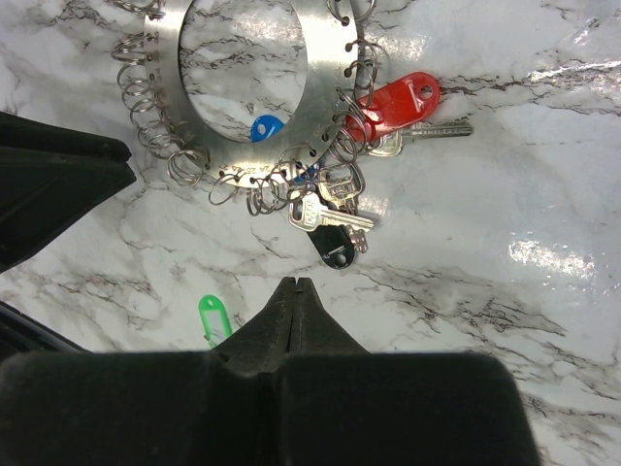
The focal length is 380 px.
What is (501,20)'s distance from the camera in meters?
0.161

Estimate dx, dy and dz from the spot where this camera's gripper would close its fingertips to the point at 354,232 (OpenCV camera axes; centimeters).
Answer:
(3.0, -2.1, 7.1)

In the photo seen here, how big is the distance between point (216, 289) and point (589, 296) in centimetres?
22.8

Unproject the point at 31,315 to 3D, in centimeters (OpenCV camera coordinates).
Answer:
(-30.4, 8.6, 40.6)

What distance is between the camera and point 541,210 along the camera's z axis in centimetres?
17.8

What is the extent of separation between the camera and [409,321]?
226 millimetres

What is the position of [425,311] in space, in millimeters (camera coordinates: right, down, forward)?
(65, 44, 220)

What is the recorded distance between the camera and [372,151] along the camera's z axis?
201mm

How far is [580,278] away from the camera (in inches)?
7.15

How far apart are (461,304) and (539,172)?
79mm

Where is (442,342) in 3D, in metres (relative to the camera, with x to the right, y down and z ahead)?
(0.076, 0.063, 0.222)

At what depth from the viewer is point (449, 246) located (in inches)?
7.94

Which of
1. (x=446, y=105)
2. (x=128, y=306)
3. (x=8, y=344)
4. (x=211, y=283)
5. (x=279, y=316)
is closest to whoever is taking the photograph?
(x=279, y=316)

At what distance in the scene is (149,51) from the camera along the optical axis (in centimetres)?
23.6

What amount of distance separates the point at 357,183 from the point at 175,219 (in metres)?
0.141

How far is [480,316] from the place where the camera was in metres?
0.208

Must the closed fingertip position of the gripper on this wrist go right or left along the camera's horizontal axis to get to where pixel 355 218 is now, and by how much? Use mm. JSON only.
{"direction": "right", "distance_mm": 30}

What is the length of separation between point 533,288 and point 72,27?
327 millimetres

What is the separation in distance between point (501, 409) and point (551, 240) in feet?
0.593

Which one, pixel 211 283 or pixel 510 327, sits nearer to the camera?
pixel 510 327

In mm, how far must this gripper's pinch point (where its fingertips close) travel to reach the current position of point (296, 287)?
20

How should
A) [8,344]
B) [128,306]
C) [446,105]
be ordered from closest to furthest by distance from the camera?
[446,105]
[128,306]
[8,344]

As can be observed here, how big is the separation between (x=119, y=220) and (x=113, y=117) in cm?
7.9

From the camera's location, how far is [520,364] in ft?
0.681

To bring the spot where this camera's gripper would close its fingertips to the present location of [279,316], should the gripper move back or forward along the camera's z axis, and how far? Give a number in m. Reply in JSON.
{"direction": "back", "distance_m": 0.048}

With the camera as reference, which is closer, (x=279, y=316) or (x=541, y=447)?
(x=279, y=316)

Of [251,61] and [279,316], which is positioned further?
[251,61]
